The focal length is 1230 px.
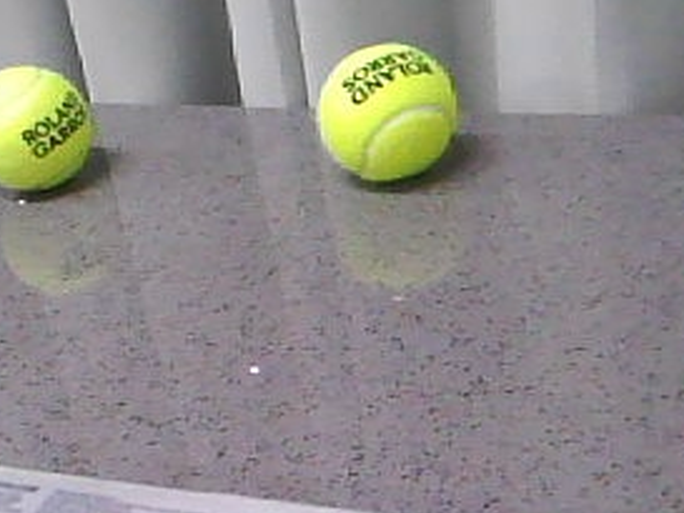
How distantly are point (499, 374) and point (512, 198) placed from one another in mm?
146

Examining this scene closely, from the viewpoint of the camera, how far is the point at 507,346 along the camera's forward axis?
482 mm

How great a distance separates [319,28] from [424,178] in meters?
0.138

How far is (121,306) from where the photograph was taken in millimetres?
551

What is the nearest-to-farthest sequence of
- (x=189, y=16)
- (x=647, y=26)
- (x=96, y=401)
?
(x=96, y=401)
(x=647, y=26)
(x=189, y=16)

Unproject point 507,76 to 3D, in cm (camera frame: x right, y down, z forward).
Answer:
(9.0, -9.9, 69.9)

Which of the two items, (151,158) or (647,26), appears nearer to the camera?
(647,26)

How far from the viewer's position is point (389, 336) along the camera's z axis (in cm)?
50.1

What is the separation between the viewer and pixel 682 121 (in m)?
0.644

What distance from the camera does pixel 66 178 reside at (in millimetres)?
676

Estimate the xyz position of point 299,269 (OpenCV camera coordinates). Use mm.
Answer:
(-19, 6, 562)

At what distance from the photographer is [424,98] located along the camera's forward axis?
599 mm

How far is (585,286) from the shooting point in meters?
0.514

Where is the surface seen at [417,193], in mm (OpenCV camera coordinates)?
(36, -30, 613)

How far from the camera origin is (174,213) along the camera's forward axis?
631 millimetres

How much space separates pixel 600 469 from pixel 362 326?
5.12 inches

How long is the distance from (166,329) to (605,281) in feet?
0.605

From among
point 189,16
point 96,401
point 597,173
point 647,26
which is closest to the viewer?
point 96,401

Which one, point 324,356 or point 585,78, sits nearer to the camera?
point 324,356

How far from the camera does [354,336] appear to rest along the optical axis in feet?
1.654

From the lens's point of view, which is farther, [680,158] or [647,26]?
[647,26]

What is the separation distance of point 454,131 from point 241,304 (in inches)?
6.07

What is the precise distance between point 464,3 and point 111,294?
27.1 centimetres
